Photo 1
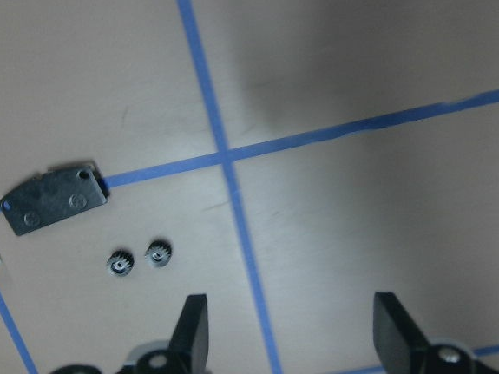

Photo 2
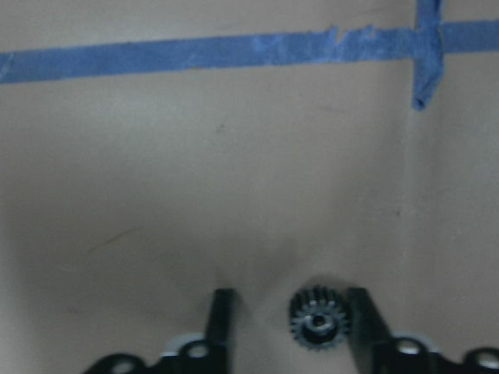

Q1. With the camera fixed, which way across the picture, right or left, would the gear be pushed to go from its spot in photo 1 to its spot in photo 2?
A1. Right

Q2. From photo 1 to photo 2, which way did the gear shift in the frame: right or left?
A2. Right

